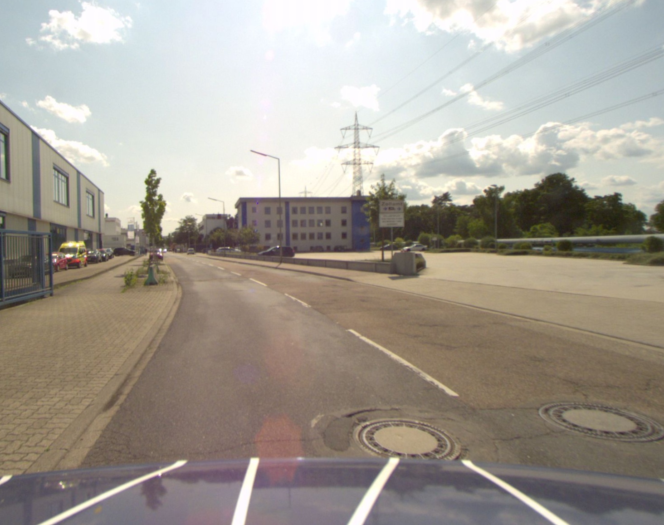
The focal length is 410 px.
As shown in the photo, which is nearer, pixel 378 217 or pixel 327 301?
pixel 327 301

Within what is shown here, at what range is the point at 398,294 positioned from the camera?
42.0 ft

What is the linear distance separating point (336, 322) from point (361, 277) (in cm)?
929

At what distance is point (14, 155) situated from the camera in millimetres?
23099

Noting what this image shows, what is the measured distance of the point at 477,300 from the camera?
449 inches

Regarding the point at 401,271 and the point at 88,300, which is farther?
the point at 401,271

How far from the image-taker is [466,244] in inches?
2637

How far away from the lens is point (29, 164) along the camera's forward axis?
25.8 m

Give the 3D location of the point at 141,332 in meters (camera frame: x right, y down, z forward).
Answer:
(-3.91, 1.43, 7.88)

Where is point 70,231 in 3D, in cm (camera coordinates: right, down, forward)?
(-2733, -325, 3869)

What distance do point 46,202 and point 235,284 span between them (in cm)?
2341

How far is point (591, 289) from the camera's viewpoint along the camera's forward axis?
12923 mm

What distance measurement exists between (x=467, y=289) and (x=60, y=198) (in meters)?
36.5

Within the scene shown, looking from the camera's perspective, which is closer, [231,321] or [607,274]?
[231,321]

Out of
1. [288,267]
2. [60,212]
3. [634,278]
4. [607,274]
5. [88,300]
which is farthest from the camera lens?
[60,212]

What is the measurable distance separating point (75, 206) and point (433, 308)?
138ft

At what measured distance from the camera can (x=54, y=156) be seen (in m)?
32.1

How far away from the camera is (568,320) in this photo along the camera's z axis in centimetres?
875

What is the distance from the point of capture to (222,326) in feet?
28.2

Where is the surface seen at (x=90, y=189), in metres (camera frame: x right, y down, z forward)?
(-30.99, -9.34, 47.75)

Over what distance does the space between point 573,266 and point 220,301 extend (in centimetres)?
1933

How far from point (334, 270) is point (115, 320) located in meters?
13.6

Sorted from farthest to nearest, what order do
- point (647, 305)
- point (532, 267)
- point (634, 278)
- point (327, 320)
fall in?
point (532, 267)
point (634, 278)
point (647, 305)
point (327, 320)
